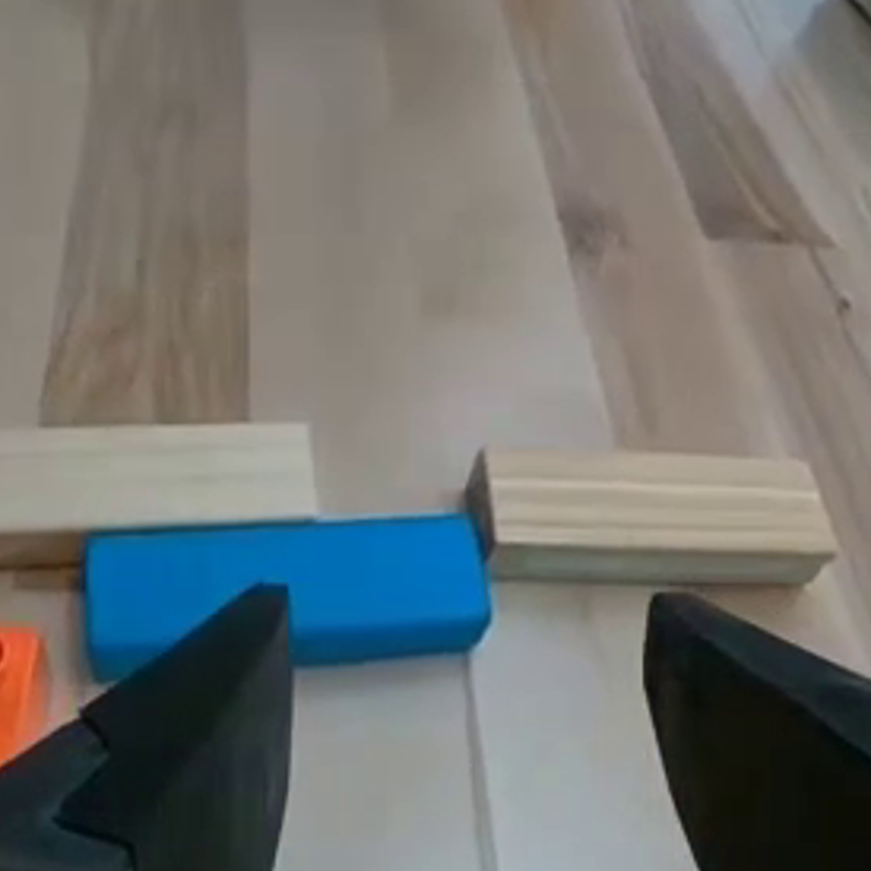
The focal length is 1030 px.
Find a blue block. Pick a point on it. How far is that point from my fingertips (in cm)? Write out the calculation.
Where the fingertips would meet: pixel (479, 632), depth ≈ 10.9 cm
Blue block: pixel (387, 590), depth ≈ 19.6 cm
Forward = object depth - fingertip depth = 19.6 - 10.9 = 8.7 cm
Right of the fingertips ≈ -0.9 cm
Down from the fingertips ≈ 0.7 cm
Total distance = √(forward² + right² + down²) = √(8.7² + (-0.9)² + 0.7²) = 8.8 cm
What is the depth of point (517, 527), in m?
0.21
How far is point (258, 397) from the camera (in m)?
0.24
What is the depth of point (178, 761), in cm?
6.9
